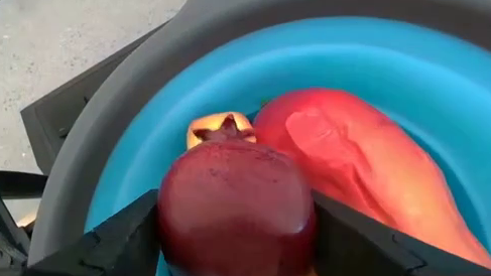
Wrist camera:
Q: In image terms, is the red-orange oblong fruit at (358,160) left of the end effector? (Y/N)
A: N.
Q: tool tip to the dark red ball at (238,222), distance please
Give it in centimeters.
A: About 2.8 cm.
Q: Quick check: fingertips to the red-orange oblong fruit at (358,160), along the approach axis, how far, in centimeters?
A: About 0.6 cm.
